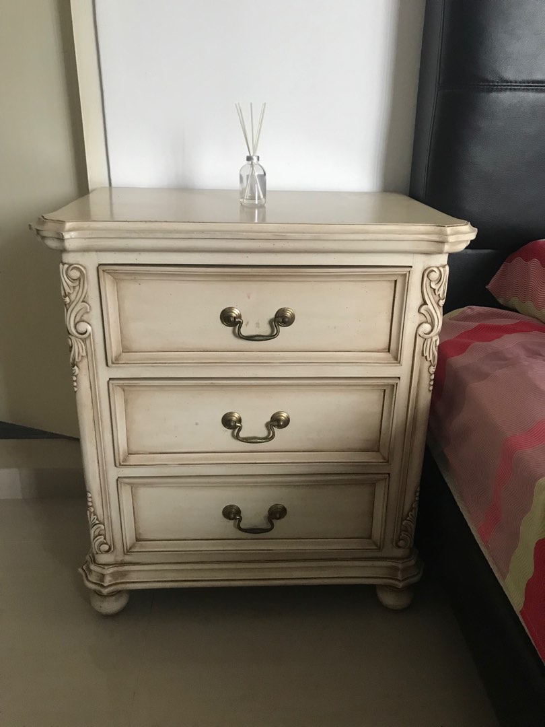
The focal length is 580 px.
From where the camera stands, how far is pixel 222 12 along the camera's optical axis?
44.6 inches

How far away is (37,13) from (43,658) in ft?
4.09

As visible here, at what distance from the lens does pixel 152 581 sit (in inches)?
41.5

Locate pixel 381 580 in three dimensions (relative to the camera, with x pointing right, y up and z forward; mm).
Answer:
(205, -407, 1084)

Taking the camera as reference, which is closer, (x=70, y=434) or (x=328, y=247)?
(x=328, y=247)

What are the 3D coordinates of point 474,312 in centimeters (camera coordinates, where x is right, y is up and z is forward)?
(41, 10, 116)

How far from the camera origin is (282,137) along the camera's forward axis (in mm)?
1217

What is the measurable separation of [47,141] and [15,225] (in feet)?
0.67

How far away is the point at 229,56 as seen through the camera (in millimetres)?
1157

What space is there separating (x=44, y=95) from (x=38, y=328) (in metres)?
0.53

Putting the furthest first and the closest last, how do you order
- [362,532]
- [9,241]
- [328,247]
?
[9,241] → [362,532] → [328,247]

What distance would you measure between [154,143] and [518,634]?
109 centimetres

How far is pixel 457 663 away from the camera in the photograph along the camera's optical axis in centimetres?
103

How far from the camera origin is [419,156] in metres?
1.20

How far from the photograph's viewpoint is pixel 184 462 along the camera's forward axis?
98 centimetres

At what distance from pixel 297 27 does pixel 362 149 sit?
0.27m

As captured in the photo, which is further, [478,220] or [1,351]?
[1,351]

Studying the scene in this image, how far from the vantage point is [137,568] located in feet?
3.44

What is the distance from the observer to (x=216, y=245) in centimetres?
84

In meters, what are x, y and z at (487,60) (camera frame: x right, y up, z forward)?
(0.40, 0.56, 1.07)

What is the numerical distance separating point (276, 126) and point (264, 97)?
0.06 meters

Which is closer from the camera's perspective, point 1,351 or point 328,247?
point 328,247

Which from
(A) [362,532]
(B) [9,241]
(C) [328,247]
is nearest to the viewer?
(C) [328,247]
